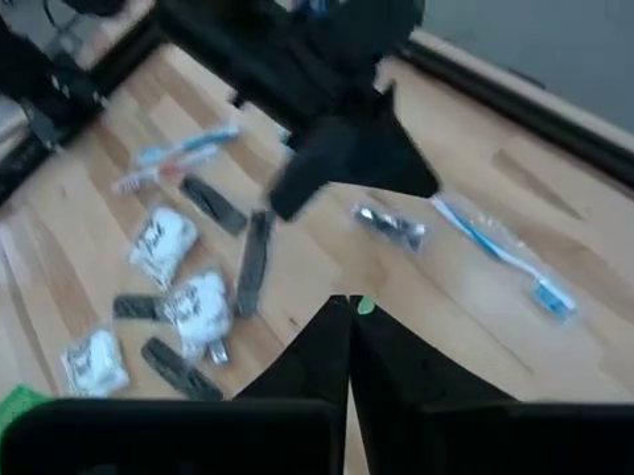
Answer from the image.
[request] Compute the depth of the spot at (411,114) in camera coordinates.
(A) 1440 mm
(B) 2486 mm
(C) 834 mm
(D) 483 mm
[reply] D
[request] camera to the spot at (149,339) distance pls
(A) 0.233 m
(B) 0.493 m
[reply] B
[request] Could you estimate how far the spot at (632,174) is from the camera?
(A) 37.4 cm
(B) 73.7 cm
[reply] A
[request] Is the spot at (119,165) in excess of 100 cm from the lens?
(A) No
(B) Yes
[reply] A
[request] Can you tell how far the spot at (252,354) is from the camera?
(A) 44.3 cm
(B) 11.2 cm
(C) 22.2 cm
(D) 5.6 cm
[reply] A
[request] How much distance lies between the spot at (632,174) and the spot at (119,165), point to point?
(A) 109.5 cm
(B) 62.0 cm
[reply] B
